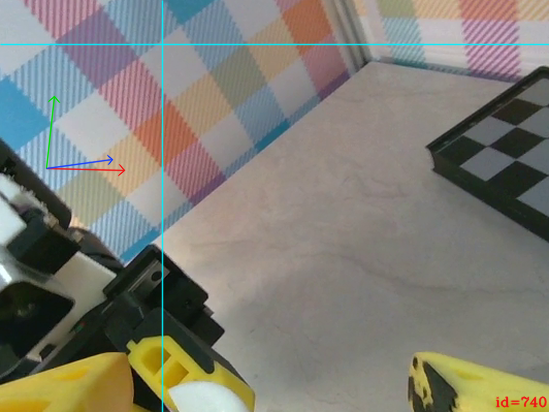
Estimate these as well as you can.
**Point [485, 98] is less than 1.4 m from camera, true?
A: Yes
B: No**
A: Yes

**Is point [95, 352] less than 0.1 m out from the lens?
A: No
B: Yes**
A: No

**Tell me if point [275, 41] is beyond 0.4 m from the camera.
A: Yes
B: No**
A: Yes

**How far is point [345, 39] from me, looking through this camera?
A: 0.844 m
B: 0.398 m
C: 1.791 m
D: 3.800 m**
A: 0.844 m

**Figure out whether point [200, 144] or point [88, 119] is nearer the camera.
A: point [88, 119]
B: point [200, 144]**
A: point [88, 119]

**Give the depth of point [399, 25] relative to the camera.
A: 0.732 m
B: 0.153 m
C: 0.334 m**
A: 0.732 m

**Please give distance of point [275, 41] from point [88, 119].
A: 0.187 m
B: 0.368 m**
B: 0.368 m

